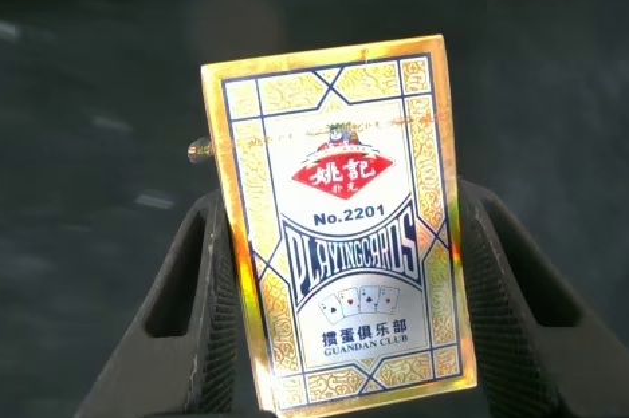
| true width of the playing-card box (mm) | 53 |
| the playing-card box length (mm) | 86 |
| the playing-card box depth (mm) | 98 |
